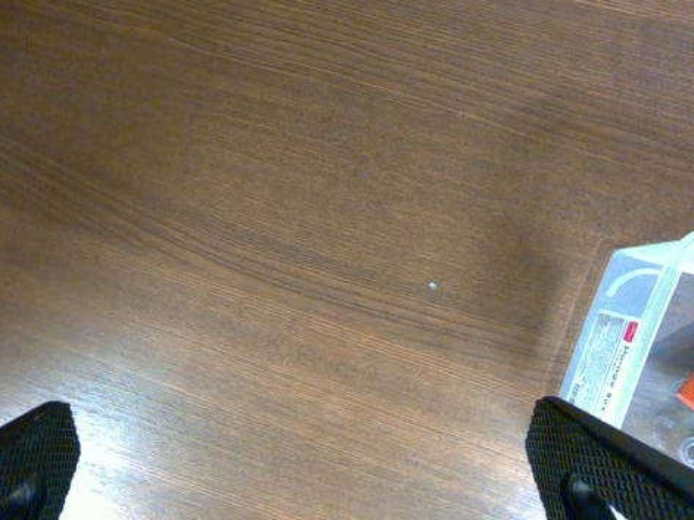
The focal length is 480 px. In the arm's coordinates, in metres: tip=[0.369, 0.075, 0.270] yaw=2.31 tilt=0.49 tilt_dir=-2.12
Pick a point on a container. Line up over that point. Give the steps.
Container: pixel (637, 342)
Where the gripper would land: (358, 304)
Error right in the picture ~ 0.152 m
Error up in the picture ~ -0.009 m
Picture right, in the arm's axes = (cos(yaw), sin(yaw)) = (cos(2.31), sin(2.31)) = (-0.674, 0.739)
Picture up, in the arm's axes = (-sin(yaw), cos(yaw)) = (-0.739, -0.674)
Move = error right * picture right + error up * picture up = 0.152 * (-0.674, 0.739) + (-0.009) * (-0.739, -0.674) = (-0.096, 0.118) m
Target = tip + move = (0.369, 0.075) + (-0.096, 0.118) = (0.273, 0.193) m
Length of the move = sqrt((-0.096)**2 + 0.118**2) = 0.152 m
Lined up to begin with (within 0.02 m)? 0.152 >= 0.02, so no
